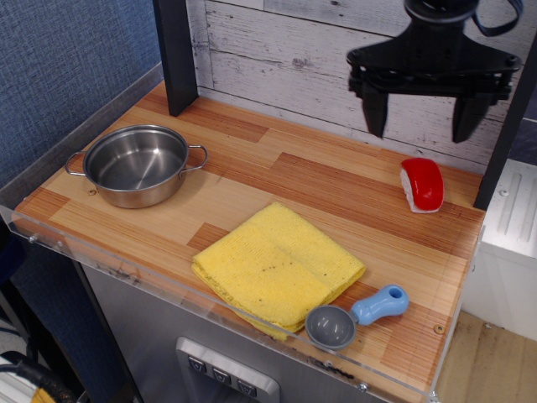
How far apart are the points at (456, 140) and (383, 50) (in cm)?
8.4
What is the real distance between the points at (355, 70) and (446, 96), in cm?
6.2
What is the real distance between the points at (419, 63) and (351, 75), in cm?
5.0
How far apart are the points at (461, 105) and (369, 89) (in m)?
0.07
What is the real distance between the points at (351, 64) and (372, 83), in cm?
1.9
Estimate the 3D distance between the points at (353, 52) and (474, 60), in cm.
7.3
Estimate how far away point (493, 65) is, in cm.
30.5
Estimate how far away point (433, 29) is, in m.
0.28
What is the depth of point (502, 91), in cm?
31.9
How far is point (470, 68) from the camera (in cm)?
30.6
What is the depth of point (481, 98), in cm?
31.5
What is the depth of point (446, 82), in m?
0.33
